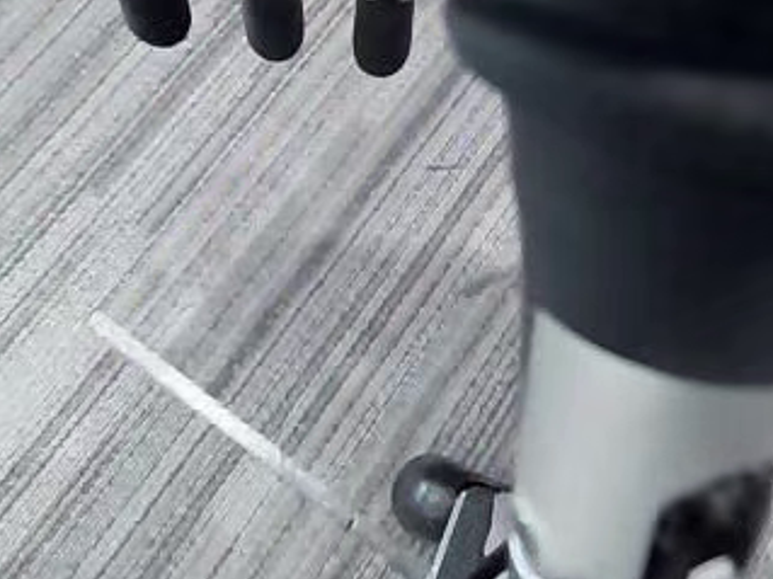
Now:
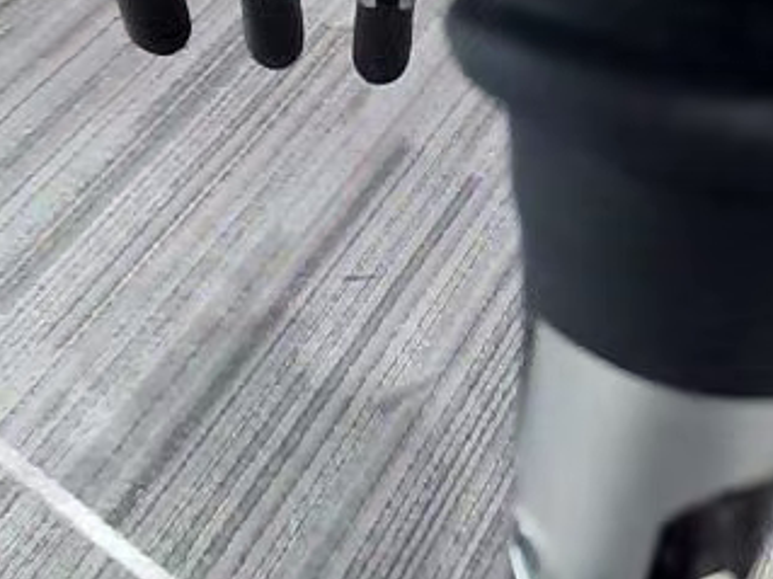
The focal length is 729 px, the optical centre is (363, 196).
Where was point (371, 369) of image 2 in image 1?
[456, 255]
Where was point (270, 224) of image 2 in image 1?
[350, 113]
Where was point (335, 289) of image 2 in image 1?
[417, 178]
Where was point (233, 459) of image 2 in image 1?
[323, 337]
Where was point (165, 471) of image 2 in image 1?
[259, 347]
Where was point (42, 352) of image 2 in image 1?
[137, 236]
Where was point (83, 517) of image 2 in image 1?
[185, 387]
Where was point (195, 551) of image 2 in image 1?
[290, 420]
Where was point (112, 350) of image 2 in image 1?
[203, 234]
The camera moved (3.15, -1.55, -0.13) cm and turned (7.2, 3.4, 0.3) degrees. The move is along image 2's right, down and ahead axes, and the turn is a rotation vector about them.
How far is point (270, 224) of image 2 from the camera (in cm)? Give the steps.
In image 1: (350, 113)
Lens distortion: small
With the camera's turn undone = (350, 113) rotated by (-7.2, -3.4, -0.3) degrees = (307, 205)
Disparity in x = 307 - 270 = 37 px
Pixels from centre = 307 - 363 = -56 px
Depth = (focal length * move right - pixels from centre * move ahead) / disparity = (729 * 3.15 - (-56) * (-0.13)) / 37 = (2296.35 - 7.28) / 37 = 2289.07 / 37 = 61.9 cm
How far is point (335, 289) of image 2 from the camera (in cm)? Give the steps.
In image 1: (417, 178)
Lens distortion: small
With the camera's turn undone = (417, 178) rotated by (-7.2, -3.4, -0.3) degrees = (374, 270)
Disparity in x = 374 - 335 = 39 px
Pixels from centre = 374 - 363 = 11 px
Depth = (focal length * move right - pixels from centre * move ahead) / disparity = (729 * 3.15 - 11 * (-0.13)) / 39 = (2296.35 - (-1.43)) / 39 = 2297.78 / 39 = 58.9 cm
